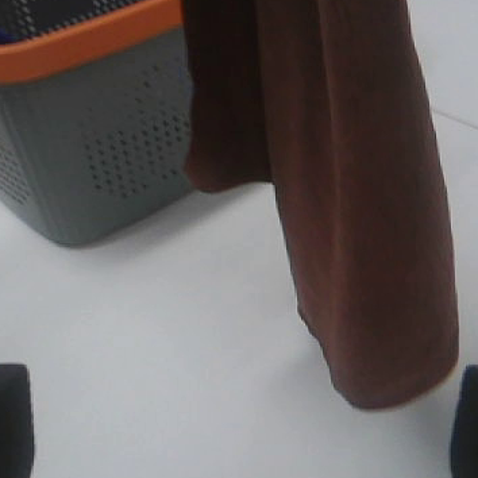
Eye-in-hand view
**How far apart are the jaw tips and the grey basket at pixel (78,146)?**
35.1 cm from the fingertips.

